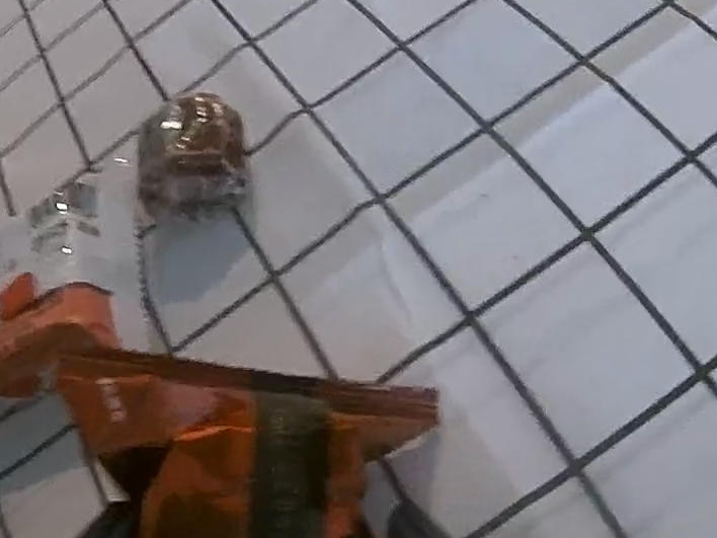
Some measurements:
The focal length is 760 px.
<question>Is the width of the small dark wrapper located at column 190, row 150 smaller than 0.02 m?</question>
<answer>no</answer>
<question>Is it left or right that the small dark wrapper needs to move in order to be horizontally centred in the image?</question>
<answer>right</answer>
